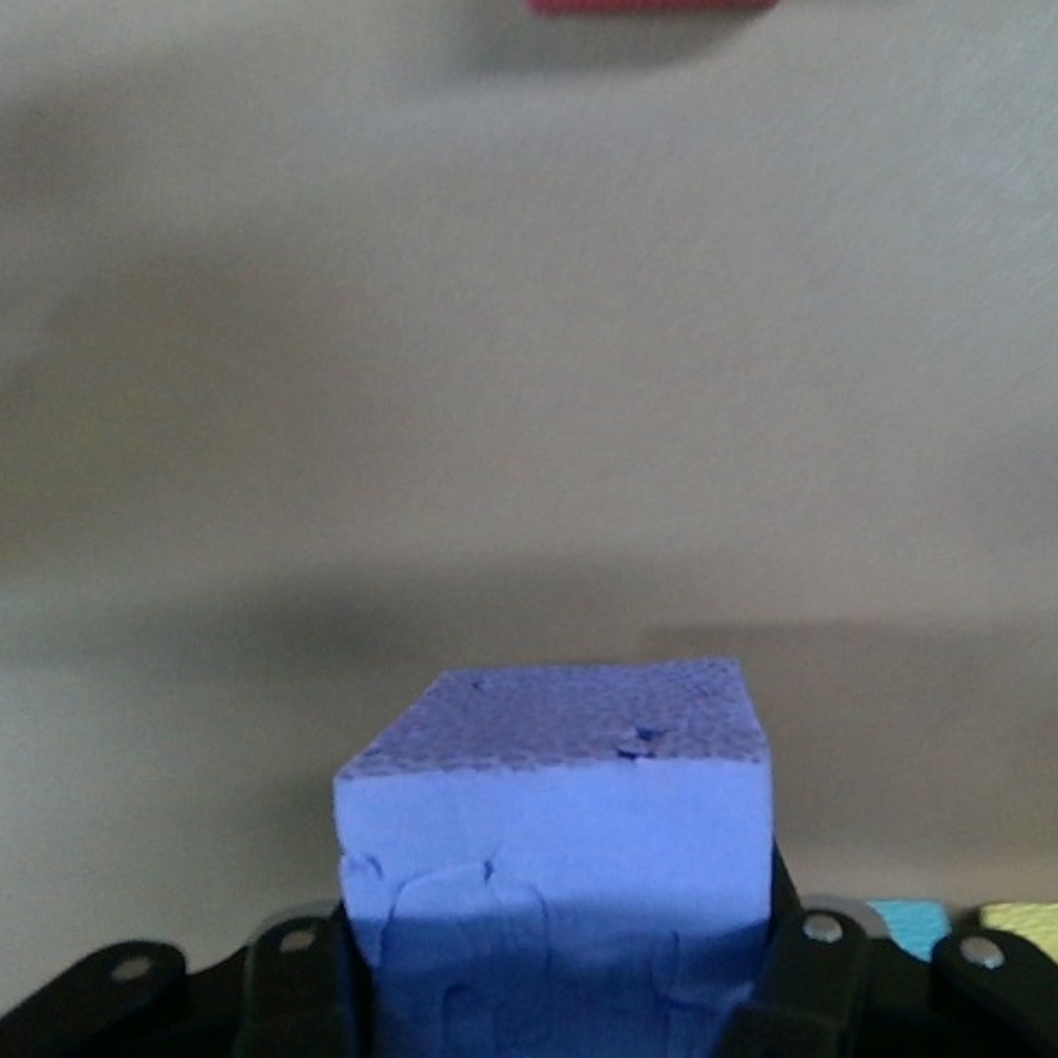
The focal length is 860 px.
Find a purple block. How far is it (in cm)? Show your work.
Location: (554, 827)
Opposite edges: (342, 858), (770, 858)
Size in the image = 770 - 342 = 428 px
Real size: about 5.7 cm
Distance = focal length * real size / size in the image = 860 * 5.7 / 428 = 11.5 cm
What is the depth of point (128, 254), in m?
0.236
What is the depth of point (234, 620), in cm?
25.2
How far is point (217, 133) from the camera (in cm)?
22.5
